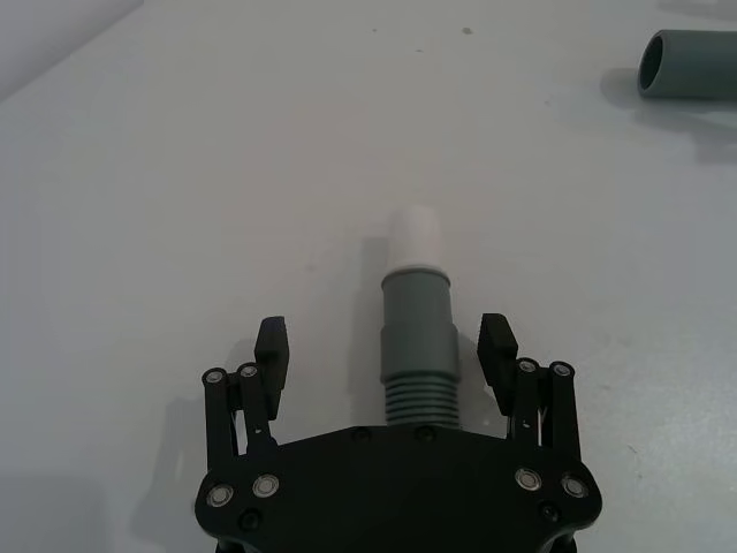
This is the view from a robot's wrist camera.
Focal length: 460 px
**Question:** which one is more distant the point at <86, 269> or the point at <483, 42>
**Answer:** the point at <483, 42>

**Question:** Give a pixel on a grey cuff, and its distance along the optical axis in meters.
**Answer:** <416, 317>, 0.153 metres

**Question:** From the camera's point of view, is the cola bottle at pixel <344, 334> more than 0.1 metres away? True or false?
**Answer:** not in view

